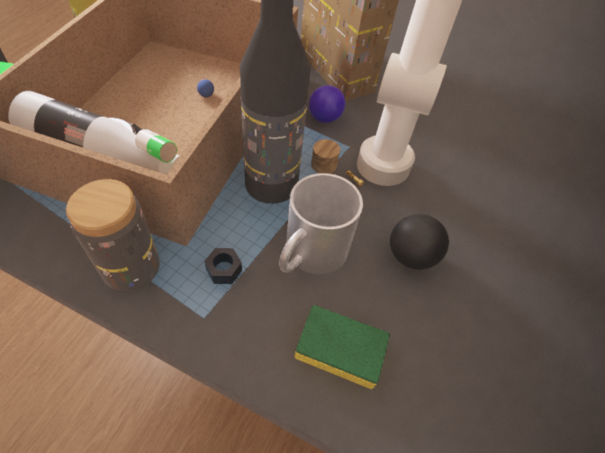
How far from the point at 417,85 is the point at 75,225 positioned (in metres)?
0.395

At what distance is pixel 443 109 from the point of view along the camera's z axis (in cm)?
72.7

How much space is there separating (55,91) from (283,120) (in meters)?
0.385

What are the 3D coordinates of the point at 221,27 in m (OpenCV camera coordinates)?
(-0.141, -0.345, 0.718)

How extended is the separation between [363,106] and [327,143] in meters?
0.152

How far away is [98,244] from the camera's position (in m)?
0.393

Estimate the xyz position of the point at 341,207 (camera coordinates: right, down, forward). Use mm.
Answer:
(47, -23, 518)

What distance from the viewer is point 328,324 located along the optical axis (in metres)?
0.454

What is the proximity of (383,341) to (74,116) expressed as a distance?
18.02 inches

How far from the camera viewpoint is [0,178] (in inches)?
22.17

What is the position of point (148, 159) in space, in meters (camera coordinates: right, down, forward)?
(-0.193, -0.084, 0.509)

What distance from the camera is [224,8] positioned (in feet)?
2.261

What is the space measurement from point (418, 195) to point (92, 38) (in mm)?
558

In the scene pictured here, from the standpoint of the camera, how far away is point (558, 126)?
720 mm

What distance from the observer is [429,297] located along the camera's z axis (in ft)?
1.684

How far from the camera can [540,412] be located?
17.58 inches

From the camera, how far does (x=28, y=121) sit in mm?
511
